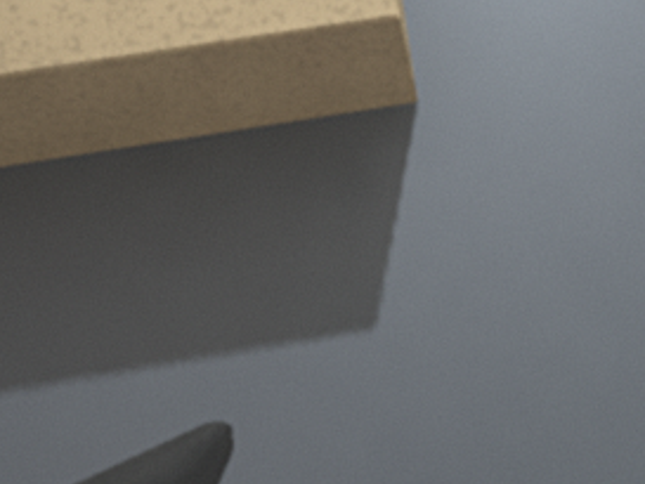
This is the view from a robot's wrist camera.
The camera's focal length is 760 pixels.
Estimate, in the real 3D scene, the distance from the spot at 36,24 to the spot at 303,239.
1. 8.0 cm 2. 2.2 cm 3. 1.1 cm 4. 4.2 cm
1
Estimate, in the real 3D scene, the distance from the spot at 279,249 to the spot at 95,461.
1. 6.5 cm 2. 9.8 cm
1
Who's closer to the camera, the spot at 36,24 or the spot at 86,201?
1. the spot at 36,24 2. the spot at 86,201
1
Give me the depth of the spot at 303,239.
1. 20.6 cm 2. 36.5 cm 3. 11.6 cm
1
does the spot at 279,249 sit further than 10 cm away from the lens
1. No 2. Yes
2
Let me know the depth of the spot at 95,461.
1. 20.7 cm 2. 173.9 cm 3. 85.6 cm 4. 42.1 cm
1
